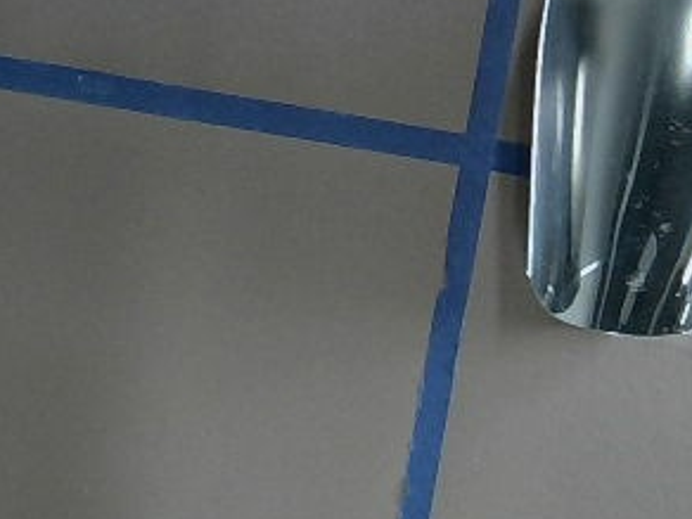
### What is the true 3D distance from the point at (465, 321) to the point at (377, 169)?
5.6 cm

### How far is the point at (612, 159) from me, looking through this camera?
33.4 cm

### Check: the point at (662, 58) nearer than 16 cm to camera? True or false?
false

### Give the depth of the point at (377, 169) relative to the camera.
34.7 cm

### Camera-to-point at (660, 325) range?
33.9 cm

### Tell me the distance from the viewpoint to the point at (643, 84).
33.2 cm

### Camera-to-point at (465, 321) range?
35.1 cm

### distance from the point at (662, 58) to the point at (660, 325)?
8.0 cm

